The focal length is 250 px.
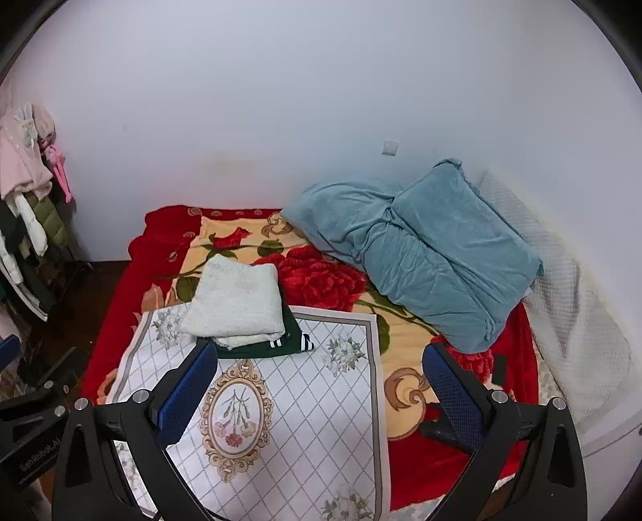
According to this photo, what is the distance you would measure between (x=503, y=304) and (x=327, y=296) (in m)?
0.741

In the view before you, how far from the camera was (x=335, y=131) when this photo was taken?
40.07 inches

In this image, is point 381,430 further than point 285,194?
No

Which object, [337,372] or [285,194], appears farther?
[285,194]

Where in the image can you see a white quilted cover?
[569, 320]

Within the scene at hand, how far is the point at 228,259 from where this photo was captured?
0.743m

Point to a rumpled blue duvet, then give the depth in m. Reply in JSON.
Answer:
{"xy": [421, 256], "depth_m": 0.898}

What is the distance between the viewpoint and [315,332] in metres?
0.811

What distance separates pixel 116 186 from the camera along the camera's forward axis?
965 millimetres

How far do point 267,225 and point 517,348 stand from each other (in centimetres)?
133.5

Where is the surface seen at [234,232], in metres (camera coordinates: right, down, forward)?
(-0.396, -0.182, 1.093)

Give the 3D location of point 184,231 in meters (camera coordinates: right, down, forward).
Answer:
(-0.648, -0.189, 1.045)

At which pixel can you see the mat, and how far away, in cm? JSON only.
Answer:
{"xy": [321, 421], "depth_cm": 61.6}

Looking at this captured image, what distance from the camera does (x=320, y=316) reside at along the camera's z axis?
85.4cm

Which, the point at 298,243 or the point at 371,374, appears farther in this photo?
the point at 298,243

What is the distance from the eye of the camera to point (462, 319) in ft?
2.694

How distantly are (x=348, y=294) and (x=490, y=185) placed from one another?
1123 mm

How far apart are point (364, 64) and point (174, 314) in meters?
1.261

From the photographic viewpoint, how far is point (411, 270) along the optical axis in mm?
894

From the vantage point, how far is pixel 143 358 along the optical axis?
2.063 feet
